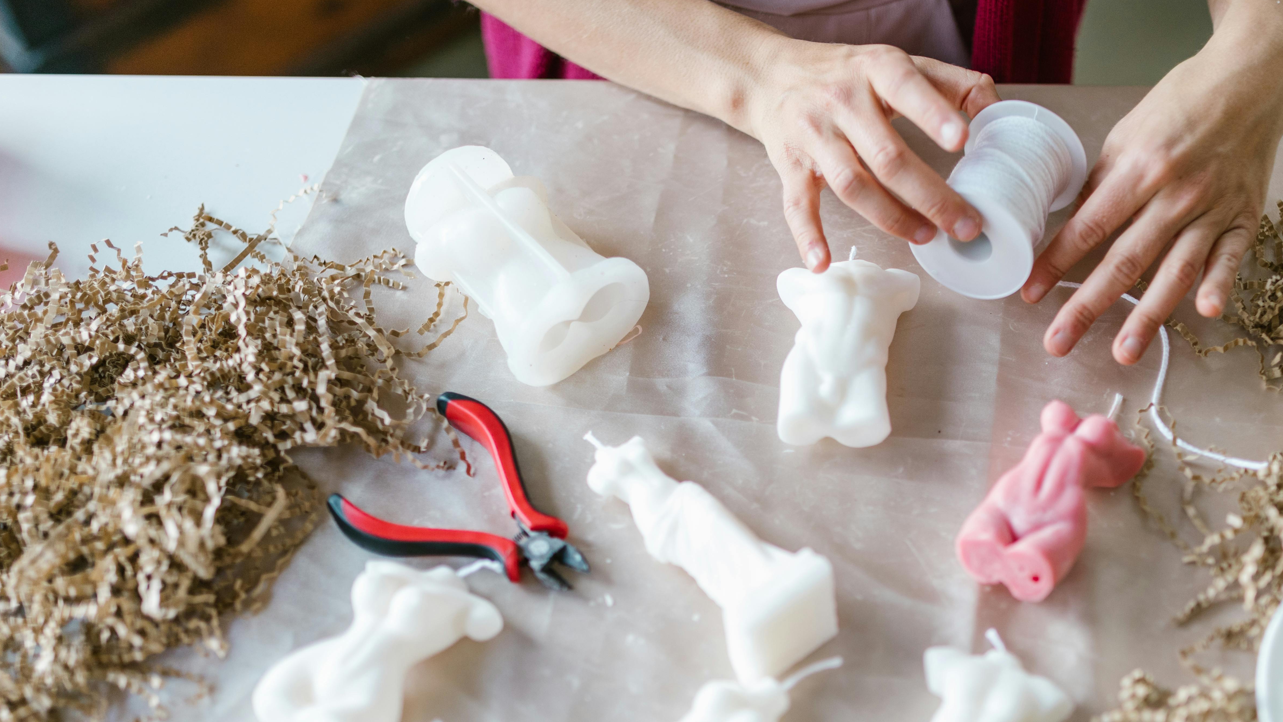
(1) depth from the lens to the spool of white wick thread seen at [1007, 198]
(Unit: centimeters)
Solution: approx. 64.6 cm
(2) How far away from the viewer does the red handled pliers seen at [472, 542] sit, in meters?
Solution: approx. 0.628 m
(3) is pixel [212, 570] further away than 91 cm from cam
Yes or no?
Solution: no
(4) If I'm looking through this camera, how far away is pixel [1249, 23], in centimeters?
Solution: approx. 71.5 cm
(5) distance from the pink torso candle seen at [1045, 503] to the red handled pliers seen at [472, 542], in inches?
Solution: approx. 9.5 in
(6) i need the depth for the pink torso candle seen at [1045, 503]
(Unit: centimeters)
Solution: approx. 60.1 cm
